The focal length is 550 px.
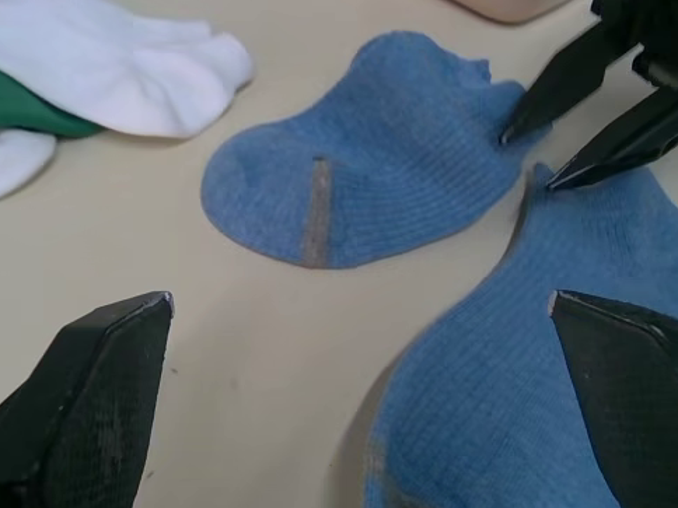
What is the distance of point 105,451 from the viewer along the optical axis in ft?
0.23

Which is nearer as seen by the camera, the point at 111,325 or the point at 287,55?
the point at 111,325

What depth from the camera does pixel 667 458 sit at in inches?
2.80

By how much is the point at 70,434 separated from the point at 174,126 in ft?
0.56

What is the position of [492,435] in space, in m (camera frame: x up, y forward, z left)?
(-0.051, 0.157, -0.042)

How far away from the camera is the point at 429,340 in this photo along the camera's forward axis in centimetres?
17.3

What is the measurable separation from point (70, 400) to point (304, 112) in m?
0.19

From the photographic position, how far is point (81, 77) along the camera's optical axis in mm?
211

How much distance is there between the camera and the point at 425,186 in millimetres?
219

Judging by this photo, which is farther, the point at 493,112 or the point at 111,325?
the point at 493,112

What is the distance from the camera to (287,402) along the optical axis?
155mm

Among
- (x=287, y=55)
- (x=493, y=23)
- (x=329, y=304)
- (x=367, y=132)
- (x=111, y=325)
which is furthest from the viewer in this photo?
(x=493, y=23)

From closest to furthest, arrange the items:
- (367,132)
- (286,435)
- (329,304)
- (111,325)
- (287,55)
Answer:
(111,325) → (286,435) → (329,304) → (367,132) → (287,55)

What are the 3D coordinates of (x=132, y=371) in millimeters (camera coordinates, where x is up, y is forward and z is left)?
(-17, 79, 30)

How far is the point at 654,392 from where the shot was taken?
0.242ft

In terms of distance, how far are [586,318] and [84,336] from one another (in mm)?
76

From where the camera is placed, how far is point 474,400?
6.40 inches

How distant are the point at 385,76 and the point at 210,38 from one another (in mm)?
100

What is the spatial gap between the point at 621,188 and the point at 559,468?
0.14 meters

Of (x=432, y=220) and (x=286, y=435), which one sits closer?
(x=286, y=435)

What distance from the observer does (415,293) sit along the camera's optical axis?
0.19 m

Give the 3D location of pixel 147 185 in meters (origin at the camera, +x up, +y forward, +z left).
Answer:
(0.025, 0.199, 0.070)

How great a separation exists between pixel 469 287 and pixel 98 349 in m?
0.15
